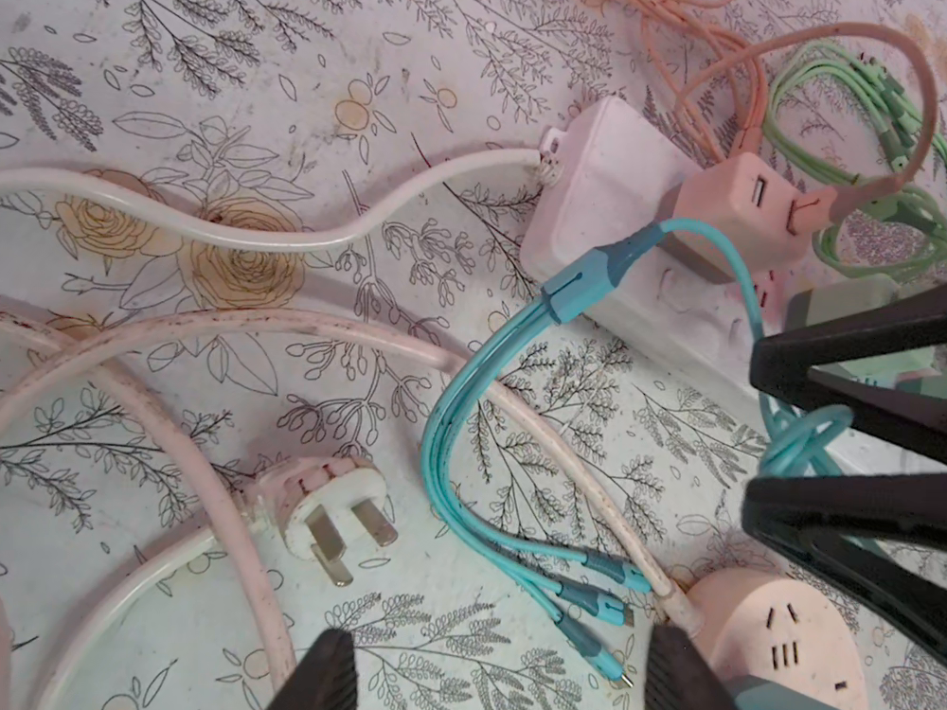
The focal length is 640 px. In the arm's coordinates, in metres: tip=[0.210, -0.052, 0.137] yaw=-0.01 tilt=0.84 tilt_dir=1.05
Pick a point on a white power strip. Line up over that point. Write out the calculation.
White power strip: pixel (673, 314)
Going straight down, the gripper lands at: (325, 570)
Offset right in the image ≈ 0.136 m
Offset up in the image ≈ 0.082 m
Image right, in the arm's axes = (cos(yaw), sin(yaw)) = (cos(-0.01), sin(-0.01)) = (1.000, -0.010)
Image up, in the arm's axes = (-sin(yaw), cos(yaw)) = (0.010, 1.000)
Move = offset right × image right + offset up × image up = 0.136 × (1.000, -0.010) + 0.082 × (0.010, 1.000) = (0.137, 0.081) m
Goal = tip + move = (0.210, -0.052) + (0.137, 0.081) = (0.347, 0.029) m
Distance to move = √(0.137² + 0.081²) = 0.159 m
Lined up to begin with (within 0.02 m)? 0.159 ≥ 0.02, so no
